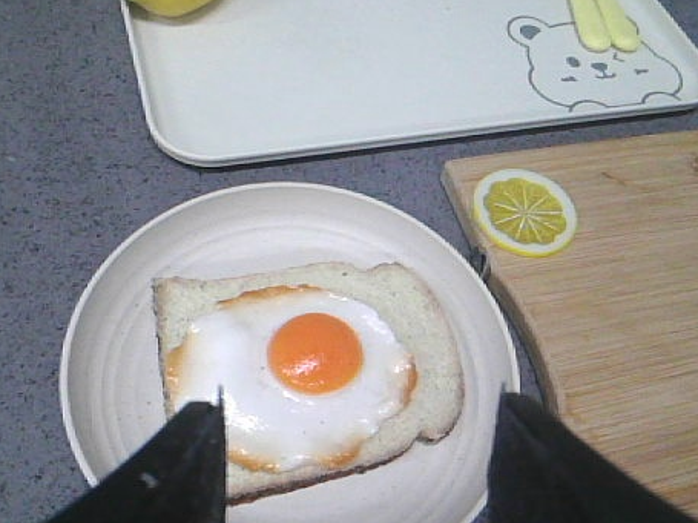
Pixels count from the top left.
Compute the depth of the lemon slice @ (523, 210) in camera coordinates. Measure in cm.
Approx. 41.0 cm.
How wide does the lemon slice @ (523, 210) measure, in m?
Approx. 0.058 m.
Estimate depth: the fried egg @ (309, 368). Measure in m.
Approx. 0.327 m.
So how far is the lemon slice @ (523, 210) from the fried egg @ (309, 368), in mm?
Approx. 158 mm.
